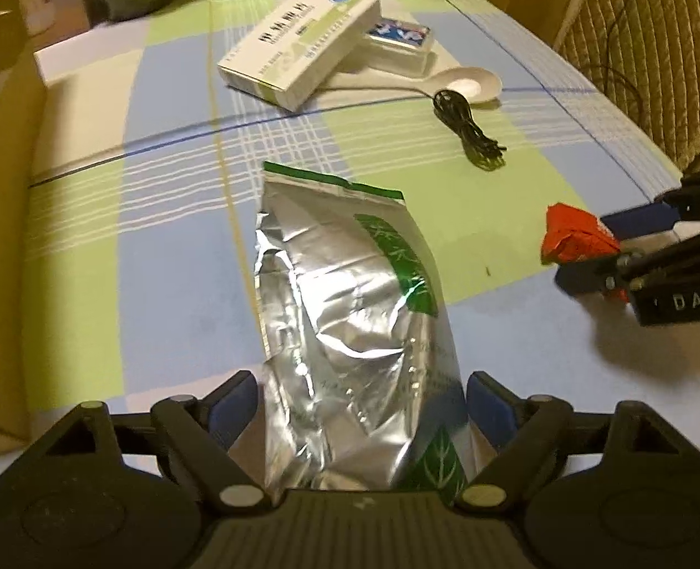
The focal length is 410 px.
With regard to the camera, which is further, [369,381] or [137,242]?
[137,242]

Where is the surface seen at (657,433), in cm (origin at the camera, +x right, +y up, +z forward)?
(6.7, -3.3, 6.8)

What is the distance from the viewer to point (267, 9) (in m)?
0.379

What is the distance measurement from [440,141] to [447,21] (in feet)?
0.779

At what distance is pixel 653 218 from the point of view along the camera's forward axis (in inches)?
7.58

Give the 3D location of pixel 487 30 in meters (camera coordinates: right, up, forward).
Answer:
(0.156, 0.292, 0.393)

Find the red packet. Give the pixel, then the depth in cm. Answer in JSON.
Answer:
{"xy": [577, 241], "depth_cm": 20.0}

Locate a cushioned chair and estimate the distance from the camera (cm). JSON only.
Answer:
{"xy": [665, 52], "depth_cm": 51.6}

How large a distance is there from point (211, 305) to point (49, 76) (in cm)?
35.6

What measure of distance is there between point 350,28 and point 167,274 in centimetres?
21.9

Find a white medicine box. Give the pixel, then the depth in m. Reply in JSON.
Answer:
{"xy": [299, 44], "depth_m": 0.263}

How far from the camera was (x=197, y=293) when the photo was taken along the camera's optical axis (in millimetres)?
194

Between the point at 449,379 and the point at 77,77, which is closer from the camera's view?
the point at 449,379

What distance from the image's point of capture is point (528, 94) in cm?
32.2

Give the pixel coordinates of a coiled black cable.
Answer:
[466, 127]

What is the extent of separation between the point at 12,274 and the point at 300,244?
0.584ft

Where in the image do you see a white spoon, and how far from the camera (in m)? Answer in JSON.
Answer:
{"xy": [466, 86], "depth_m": 0.303}

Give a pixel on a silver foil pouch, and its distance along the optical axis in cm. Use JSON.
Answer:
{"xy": [349, 302], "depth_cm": 13.7}

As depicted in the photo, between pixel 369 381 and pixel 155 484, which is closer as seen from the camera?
pixel 155 484

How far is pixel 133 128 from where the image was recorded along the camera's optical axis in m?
0.260

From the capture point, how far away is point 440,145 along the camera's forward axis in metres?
0.268

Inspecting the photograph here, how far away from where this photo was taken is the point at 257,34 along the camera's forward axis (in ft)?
0.894

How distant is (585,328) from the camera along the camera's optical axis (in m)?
0.196
